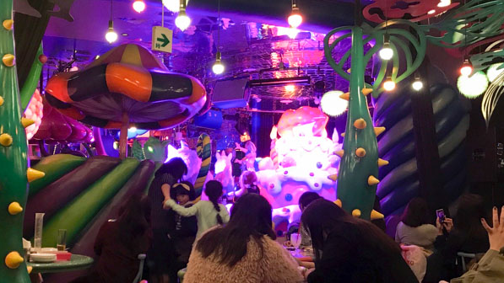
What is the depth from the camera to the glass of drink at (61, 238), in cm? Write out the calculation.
Edge pixels: (62, 229), (61, 251)
Actual size parallel to the image plane ≈ 18.8 cm
Size in pixels = √((62 − 61)² + (251 − 229)²) = 22 px
Focal length ≈ 580 px
Distance = focal length × actual size / size in pixels = 580 × 18.8 / 22 = 495.6 cm
